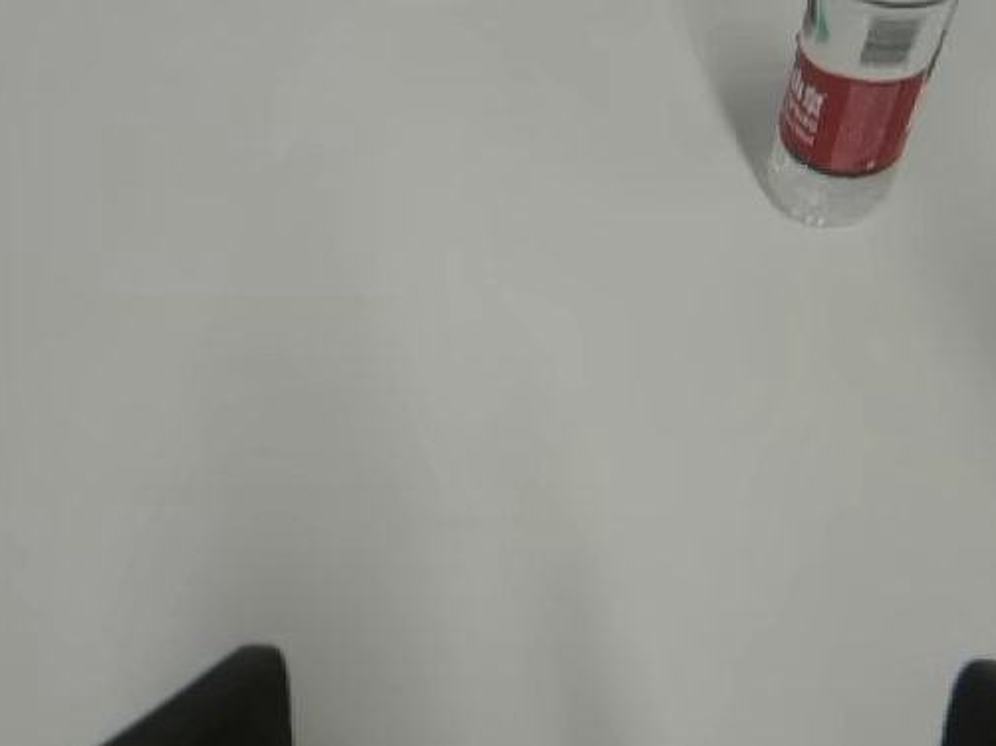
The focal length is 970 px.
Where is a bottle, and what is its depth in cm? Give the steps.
Pixel: (868, 52)
Endpoints: (788, 85), (909, 119)
Size in the image = √((909 - 788)² + (119 - 85)²) = 126 px
True size ≈ 5.6 cm
Distance from the camera = focal length × true size / size in the image = 970 × 5.6 / 126 = 43.1 cm
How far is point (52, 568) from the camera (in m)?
0.395
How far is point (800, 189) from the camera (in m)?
0.484
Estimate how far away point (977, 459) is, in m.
0.420
